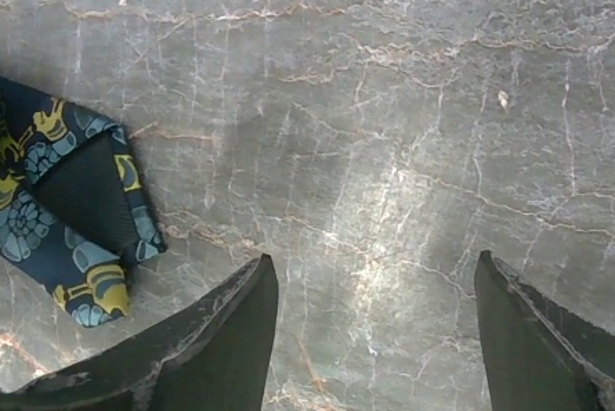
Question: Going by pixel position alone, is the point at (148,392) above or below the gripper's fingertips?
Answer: below

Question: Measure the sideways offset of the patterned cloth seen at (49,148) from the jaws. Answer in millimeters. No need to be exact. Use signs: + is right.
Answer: -140

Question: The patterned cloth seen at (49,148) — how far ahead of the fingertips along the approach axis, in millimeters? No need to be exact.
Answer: 97

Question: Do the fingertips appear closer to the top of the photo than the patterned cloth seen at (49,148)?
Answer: no

